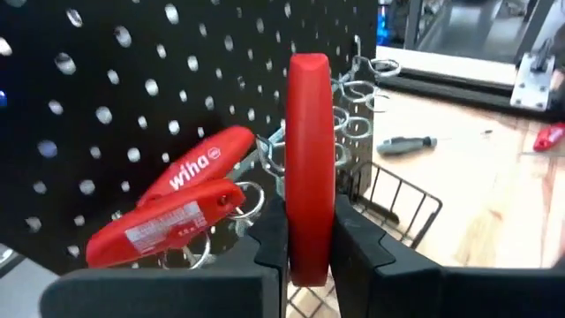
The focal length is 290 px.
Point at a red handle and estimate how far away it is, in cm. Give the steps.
Location: (309, 147)
Edges: (310, 54), (310, 285)
Size in pixels = 285 − 54 = 231 px
Physical size ≈ 6.9 cm
Distance from the camera = focal length × physical size ÷ size in pixels = 290 × 6.9 ÷ 231 = 8.7 cm
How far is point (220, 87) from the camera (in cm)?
16.7
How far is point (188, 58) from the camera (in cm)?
14.7
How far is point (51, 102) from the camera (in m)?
0.11
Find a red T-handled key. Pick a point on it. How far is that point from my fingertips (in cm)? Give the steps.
Where the fingertips would meet: at (310, 211), depth ≈ 11.0 cm
Red T-handled key: at (165, 222), depth ≈ 13.3 cm
Forward = object depth − fingertip depth = 13.3 − 11.0 = 2.3 cm
Right of the fingertips ≈ -6.6 cm
Down from the fingertips ≈ 0.9 cm
Straight-line distance = √(forward² + right² + down²) = √(2.3² + (-6.6)² + 0.9²) = 7.0 cm
